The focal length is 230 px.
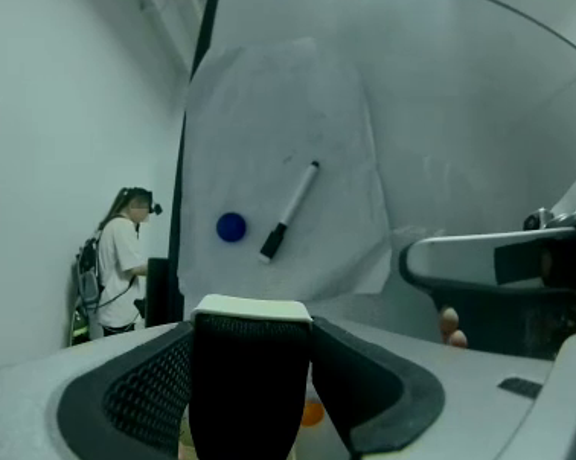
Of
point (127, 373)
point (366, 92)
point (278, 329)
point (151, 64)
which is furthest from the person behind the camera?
point (151, 64)

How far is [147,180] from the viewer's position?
178.6cm

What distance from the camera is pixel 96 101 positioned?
110.5 centimetres

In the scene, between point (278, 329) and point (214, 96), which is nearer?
point (278, 329)

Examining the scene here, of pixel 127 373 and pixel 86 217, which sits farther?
pixel 86 217

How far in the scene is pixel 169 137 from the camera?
2134mm

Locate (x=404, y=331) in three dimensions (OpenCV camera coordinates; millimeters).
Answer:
(121, 104, 224)

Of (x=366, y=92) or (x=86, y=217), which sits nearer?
(x=366, y=92)

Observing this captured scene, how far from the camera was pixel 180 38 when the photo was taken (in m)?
1.79

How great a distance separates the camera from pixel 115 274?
103.4 cm

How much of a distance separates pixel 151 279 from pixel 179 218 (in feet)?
0.23

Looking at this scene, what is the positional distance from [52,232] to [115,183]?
0.64 m

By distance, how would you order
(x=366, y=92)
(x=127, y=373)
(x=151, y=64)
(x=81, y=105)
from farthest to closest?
1. (x=151, y=64)
2. (x=81, y=105)
3. (x=366, y=92)
4. (x=127, y=373)

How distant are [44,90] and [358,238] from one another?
1639 mm

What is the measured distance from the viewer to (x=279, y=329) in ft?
0.34

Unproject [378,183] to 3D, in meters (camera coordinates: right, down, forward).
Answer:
(0.095, -0.047, 0.235)

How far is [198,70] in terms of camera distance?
0.737 feet

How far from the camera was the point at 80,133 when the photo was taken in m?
1.00

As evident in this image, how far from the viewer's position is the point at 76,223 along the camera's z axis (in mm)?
1029

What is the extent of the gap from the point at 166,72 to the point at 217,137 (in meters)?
2.70

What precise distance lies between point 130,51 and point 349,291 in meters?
2.40

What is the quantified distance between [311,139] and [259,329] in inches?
7.86

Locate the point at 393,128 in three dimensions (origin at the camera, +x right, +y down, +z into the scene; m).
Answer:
(0.128, -0.116, 0.251)
